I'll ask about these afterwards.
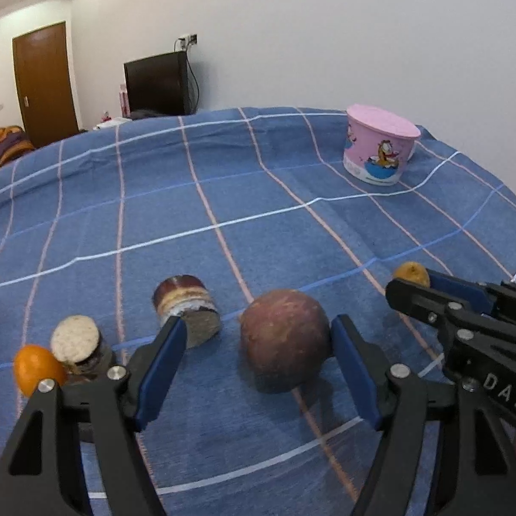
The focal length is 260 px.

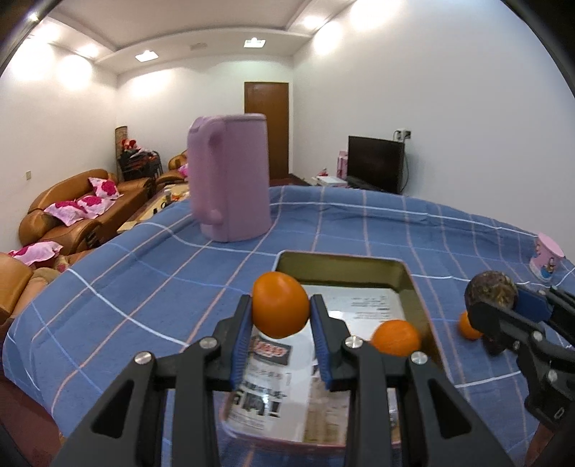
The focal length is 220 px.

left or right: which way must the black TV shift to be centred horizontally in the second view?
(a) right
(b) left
(b)
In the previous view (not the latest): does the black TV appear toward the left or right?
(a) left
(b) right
(a)
